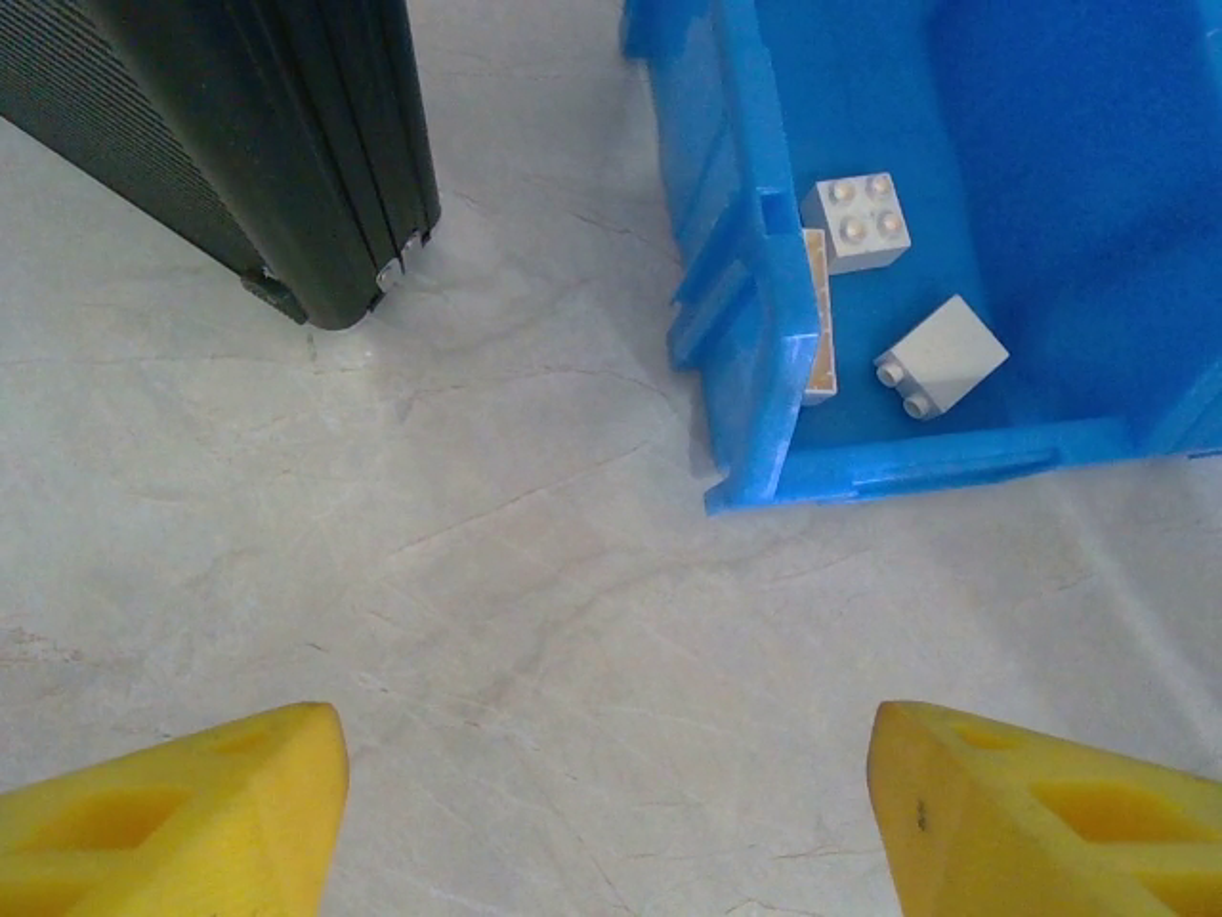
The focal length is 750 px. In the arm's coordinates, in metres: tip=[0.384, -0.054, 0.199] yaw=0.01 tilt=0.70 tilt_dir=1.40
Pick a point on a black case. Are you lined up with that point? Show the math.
Black case: at (256, 123)
Spot straight below the gripper: (531, 677)
Gap right in the picture: about -0.065 m
Gap up in the picture: about 0.116 m
Picture right, in the arm's axes = (cos(yaw), sin(yaw)) = (cos(0.01), sin(0.01)) = (1.000, 0.010)
Picture up, in the arm's axes = (-sin(yaw), cos(yaw)) = (-0.010, 1.000)
Move = gap right * picture right + gap up * picture up = -0.065 * (1.000, 0.010) + 0.116 * (-0.010, 1.000) = (-0.066, 0.115) m
Goal = tip + move = (0.384, -0.054) + (-0.066, 0.115) = (0.318, 0.061) m
Distance to move = sqrt((-0.066)^2 + 0.115^2) = 0.133 m
Lined up (within 0.02 m)? 0.133 >= 0.02, so no
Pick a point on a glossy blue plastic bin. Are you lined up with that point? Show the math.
Glossy blue plastic bin: at (1045, 132)
Spot straight below the gripper: (531, 677)
Gap right in the picture: about 0.180 m
Gap up in the picture: about 0.188 m
Picture right, in the arm's axes = (cos(yaw), sin(yaw)) = (cos(0.01), sin(0.01)) = (1.000, 0.010)
Picture up, in the arm's axes = (-sin(yaw), cos(yaw)) = (-0.010, 1.000)
Move = gap right * picture right + gap up * picture up = 0.180 * (1.000, 0.010) + 0.188 * (-0.010, 1.000) = (0.178, 0.190) m
Goal = tip + move = (0.384, -0.054) + (0.178, 0.190) = (0.562, 0.136) m
Distance to move = sqrt(0.178^2 + 0.190^2) = 0.260 m
Lined up (within 0.02 m)? 0.260 >= 0.02, so no
